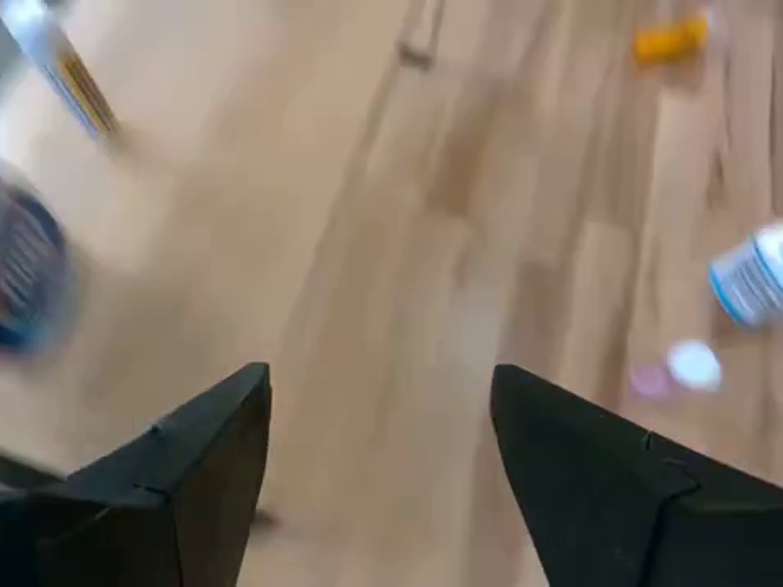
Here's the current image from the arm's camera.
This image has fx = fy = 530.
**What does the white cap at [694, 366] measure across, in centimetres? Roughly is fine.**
3

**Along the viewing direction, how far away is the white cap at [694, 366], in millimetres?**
307

